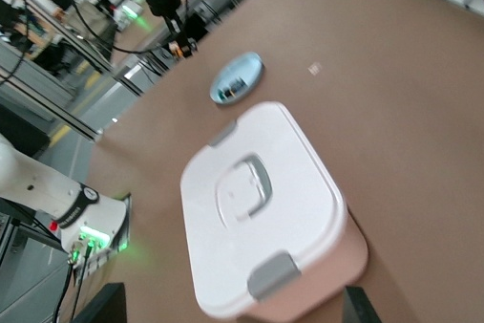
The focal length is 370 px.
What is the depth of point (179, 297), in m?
0.725
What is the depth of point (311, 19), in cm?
104.7
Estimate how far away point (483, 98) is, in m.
0.576
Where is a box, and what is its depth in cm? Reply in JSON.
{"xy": [260, 215], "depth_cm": 50.1}
